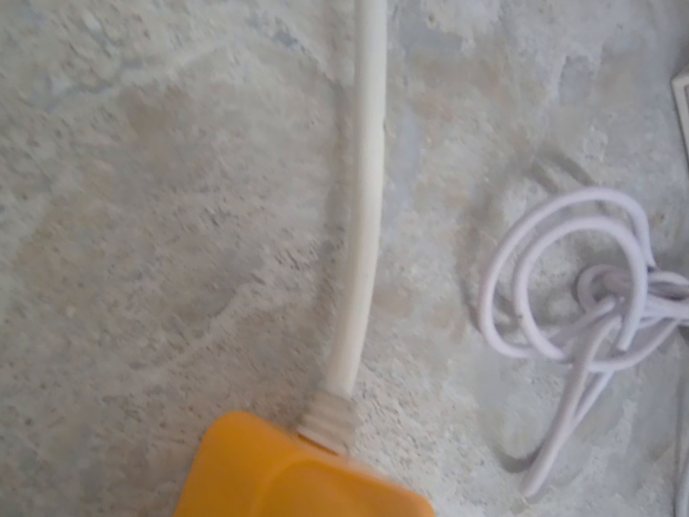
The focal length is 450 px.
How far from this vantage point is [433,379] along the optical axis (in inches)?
5.33

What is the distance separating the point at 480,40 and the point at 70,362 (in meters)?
0.14

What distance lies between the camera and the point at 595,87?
0.604ft

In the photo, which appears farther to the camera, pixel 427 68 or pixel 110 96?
pixel 427 68

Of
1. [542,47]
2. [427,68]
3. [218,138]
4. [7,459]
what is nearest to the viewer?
[7,459]

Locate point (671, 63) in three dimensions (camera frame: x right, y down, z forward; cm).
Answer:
(12.1, -6.7, 21.3)

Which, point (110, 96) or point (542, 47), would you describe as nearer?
point (110, 96)

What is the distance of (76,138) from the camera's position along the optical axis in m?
0.08

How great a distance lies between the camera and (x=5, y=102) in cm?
7.5

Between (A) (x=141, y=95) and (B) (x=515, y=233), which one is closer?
(A) (x=141, y=95)

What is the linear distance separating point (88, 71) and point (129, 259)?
3.4cm

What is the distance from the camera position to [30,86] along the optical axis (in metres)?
0.08

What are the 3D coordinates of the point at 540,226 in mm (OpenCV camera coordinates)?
(60, -8, 163)

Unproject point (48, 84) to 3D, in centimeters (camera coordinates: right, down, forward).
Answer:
(-5.6, -3.1, 8.0)

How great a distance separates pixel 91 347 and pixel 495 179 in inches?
4.90

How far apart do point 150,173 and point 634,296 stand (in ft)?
0.50

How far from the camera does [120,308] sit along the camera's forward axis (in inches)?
3.33

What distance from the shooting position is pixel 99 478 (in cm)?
8.0

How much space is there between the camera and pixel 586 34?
0.593 ft

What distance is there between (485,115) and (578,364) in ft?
0.27

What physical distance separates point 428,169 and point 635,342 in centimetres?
10.7

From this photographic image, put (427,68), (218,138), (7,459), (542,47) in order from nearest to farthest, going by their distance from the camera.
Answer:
(7,459)
(218,138)
(427,68)
(542,47)

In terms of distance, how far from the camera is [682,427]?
0.23 metres
